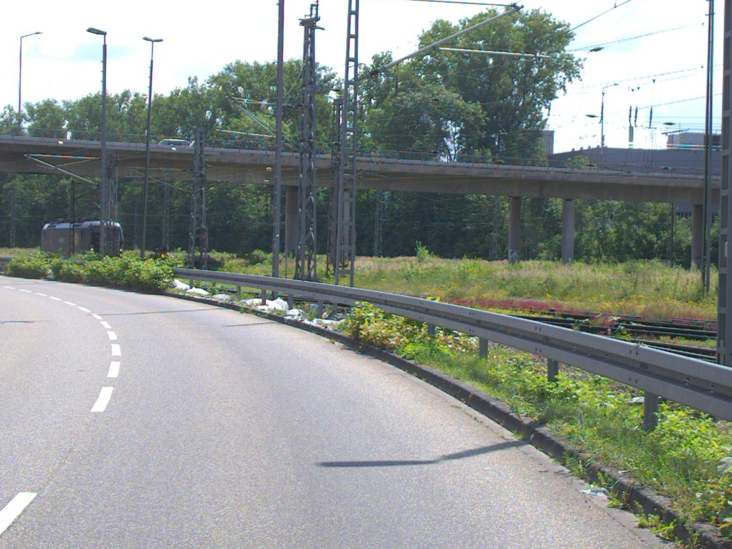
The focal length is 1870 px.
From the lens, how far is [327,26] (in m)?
71.7

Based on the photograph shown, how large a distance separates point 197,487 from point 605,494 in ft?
8.50

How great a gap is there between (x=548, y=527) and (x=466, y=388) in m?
9.28

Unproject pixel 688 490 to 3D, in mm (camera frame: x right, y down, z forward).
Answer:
(1818, 1212, 10545)

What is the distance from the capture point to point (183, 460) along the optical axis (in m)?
13.4

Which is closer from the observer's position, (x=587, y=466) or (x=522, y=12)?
(x=587, y=466)

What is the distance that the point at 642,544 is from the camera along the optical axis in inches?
383

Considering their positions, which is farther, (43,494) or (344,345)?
(344,345)

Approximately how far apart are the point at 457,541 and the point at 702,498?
149 cm

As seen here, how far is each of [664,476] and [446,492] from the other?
1496 millimetres

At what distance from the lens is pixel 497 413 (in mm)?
17089

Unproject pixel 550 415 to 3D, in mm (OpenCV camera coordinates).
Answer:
(1532, 1160, 15519)

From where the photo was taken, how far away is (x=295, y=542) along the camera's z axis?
974cm

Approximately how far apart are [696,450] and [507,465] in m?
1.45

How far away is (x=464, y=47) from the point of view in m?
40.8

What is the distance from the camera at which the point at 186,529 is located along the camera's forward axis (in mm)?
10185

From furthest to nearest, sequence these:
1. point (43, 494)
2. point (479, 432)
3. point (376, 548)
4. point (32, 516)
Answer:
point (479, 432) > point (43, 494) > point (32, 516) > point (376, 548)

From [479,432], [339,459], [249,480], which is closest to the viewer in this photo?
[249,480]

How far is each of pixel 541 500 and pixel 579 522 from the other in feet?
2.86

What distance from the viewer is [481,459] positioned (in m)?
13.5

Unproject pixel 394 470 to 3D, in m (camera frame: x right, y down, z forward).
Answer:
(0.20, 1.36, 13.03)

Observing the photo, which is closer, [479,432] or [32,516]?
[32,516]

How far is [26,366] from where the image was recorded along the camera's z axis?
23.2 metres
